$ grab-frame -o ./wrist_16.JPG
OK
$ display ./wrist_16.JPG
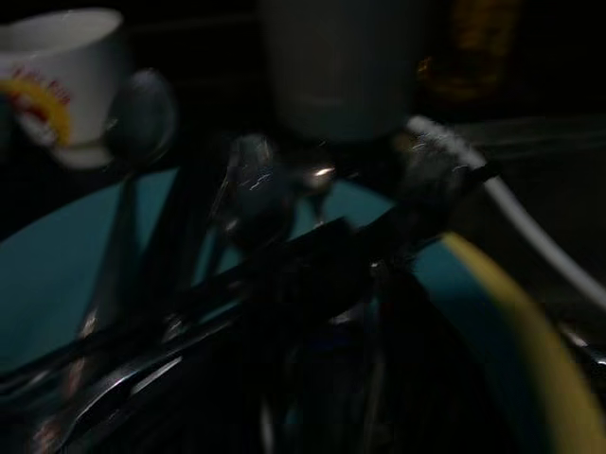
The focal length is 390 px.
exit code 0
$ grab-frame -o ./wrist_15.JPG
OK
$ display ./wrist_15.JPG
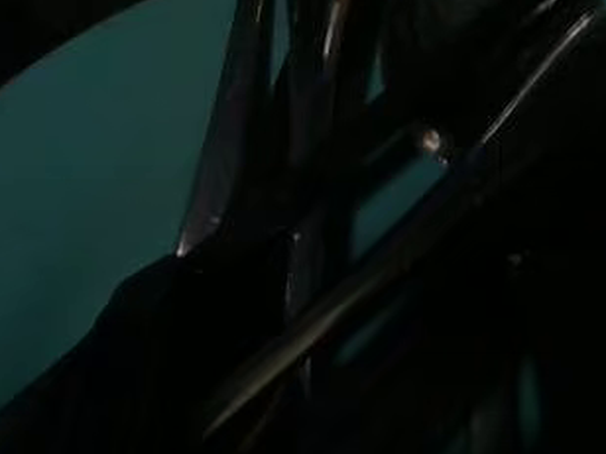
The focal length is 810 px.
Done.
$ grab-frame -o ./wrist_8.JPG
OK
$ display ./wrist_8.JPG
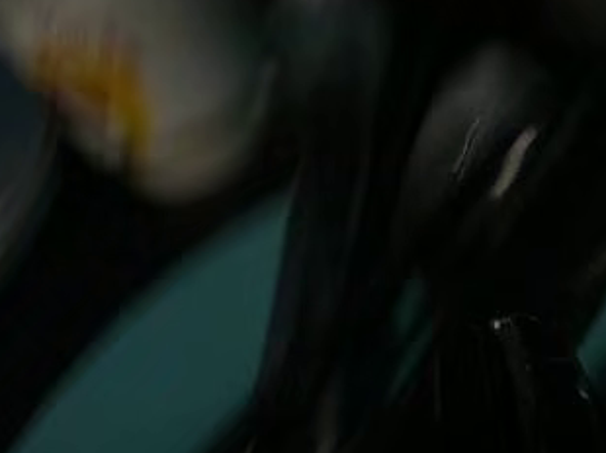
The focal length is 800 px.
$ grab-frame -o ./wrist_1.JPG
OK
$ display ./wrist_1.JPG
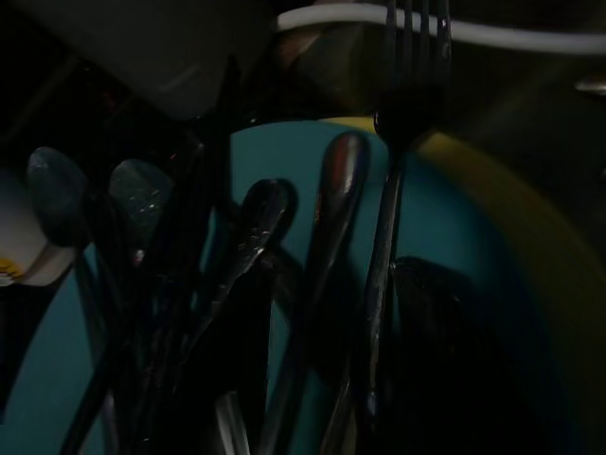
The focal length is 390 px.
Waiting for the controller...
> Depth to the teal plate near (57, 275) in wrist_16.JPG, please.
~16.2 cm.
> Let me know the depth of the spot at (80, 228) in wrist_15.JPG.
~14.1 cm.
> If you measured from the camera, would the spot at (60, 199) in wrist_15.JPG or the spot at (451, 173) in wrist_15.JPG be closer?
The spot at (451, 173) in wrist_15.JPG.
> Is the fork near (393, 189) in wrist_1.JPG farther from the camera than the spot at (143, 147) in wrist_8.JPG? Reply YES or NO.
NO.
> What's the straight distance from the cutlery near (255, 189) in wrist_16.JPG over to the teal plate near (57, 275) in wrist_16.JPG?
~9.1 cm.
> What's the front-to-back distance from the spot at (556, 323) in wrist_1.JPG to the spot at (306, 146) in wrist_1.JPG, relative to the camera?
~5.6 cm.
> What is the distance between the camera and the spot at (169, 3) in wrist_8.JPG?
~24.0 cm.
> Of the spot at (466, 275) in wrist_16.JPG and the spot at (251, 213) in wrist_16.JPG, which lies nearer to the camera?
The spot at (466, 275) in wrist_16.JPG.
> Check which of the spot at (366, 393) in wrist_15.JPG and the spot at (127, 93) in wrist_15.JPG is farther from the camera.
The spot at (127, 93) in wrist_15.JPG.
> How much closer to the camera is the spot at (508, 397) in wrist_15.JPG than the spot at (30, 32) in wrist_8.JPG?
14.6 cm.
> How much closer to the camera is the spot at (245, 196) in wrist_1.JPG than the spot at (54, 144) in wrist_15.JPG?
2.1 cm.
